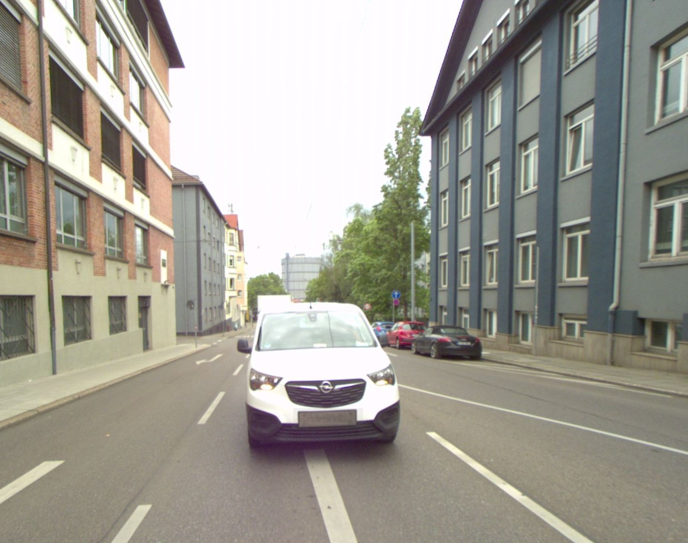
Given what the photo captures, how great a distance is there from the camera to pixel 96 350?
572 inches

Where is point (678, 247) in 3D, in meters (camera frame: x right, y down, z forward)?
(8.62, -0.51, 13.59)

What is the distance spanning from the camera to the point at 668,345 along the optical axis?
1358 cm

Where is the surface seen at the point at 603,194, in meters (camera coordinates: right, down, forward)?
(7.84, -2.29, 15.86)

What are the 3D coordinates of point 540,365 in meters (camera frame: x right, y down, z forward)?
(6.47, 3.28, 16.21)

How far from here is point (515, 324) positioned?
20.8 meters

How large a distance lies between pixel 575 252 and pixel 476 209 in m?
7.01

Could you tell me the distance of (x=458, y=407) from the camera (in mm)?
8418

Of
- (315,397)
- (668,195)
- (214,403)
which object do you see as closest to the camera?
(315,397)

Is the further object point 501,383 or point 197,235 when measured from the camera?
point 197,235

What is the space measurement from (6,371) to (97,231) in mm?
7367

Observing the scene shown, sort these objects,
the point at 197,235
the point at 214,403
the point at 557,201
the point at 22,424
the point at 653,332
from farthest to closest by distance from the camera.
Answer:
the point at 197,235
the point at 557,201
the point at 653,332
the point at 214,403
the point at 22,424

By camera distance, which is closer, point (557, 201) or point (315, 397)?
point (315, 397)

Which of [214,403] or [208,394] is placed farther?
[208,394]

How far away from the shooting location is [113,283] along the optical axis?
1663 centimetres

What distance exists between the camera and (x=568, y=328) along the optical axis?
58.2 ft

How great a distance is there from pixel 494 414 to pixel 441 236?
73.9 feet

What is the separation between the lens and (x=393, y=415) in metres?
4.74

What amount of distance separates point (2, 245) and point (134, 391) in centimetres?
471

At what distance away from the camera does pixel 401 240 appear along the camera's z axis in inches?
1632

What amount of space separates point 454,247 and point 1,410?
23793 mm

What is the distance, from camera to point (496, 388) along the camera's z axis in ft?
36.3

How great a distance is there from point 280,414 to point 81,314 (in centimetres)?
1256
